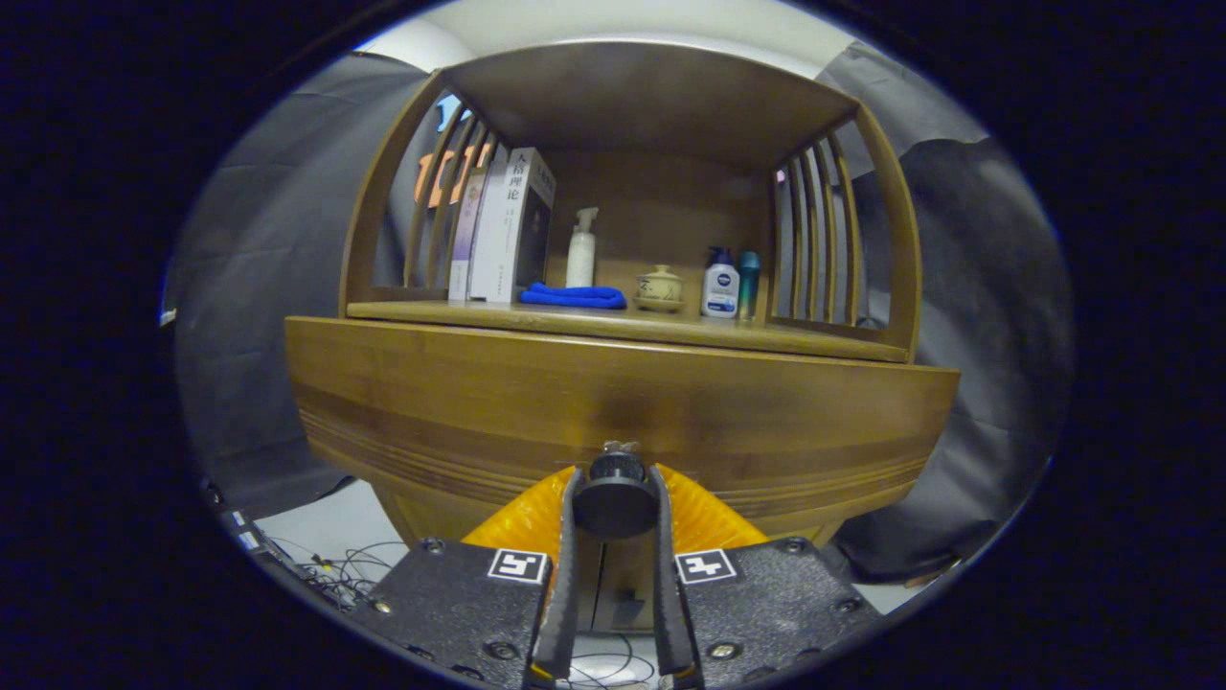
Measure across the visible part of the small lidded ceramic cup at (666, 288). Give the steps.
True span ~ 7.4 cm
Opposite edges: (636, 286), (683, 290)
Span in pixels = sqrt((683 - 636)**2 + (290 - 286)**2) = 47 px
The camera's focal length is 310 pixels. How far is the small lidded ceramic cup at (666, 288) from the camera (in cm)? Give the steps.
Depth = focal length * true span / span in pixels = 310 * 7.4 / 47 = 48.8 cm
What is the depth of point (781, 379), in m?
0.146
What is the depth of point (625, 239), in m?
0.529
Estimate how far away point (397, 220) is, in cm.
78.7
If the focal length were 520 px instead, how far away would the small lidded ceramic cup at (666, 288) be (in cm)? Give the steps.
Depth = focal length * true span / span in pixels = 520 * 7.4 / 47 = 81.9 cm
